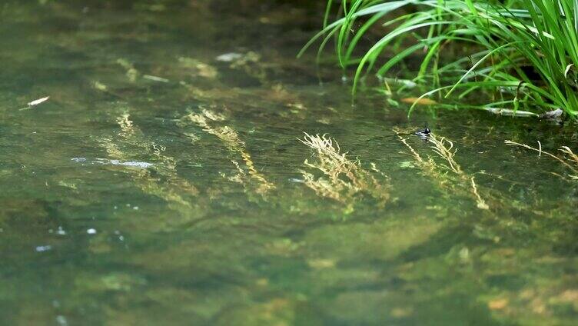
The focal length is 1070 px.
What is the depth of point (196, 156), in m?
2.275
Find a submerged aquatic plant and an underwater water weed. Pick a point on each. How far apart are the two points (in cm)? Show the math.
Submerged aquatic plant: at (443, 170), depth ≈ 219.6 cm
Underwater water weed: at (144, 176), depth ≈ 214.3 cm
Offset in the image plane ≈ 60.5 cm
Depth offset = 219.6 - 214.3 = 5.3 cm
Total distance = √(offset in the image plane² + depth offset²) = √(60.5² + 5.3²) = 60.7 cm
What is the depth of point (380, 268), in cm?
181.8
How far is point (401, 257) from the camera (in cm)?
185.2
